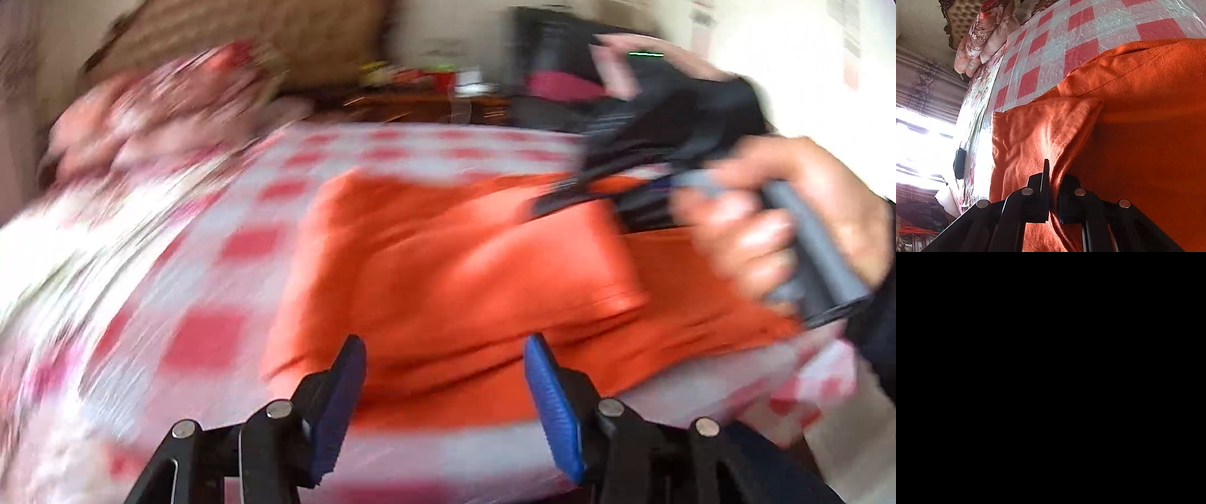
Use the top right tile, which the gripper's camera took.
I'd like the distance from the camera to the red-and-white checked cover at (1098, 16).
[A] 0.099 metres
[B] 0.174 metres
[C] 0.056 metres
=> B
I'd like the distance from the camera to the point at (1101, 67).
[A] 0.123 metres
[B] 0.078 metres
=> A
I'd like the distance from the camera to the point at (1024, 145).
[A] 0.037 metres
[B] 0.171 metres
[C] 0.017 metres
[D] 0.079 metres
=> B
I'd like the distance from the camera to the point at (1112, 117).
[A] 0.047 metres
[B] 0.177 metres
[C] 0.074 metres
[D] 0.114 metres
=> D
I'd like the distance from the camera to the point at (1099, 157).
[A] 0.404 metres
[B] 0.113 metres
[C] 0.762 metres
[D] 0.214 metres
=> B
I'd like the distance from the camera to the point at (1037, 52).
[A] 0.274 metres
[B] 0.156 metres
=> A
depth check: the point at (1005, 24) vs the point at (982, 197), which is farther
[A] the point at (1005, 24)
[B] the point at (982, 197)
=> A
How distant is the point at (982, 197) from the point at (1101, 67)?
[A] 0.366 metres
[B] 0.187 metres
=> A
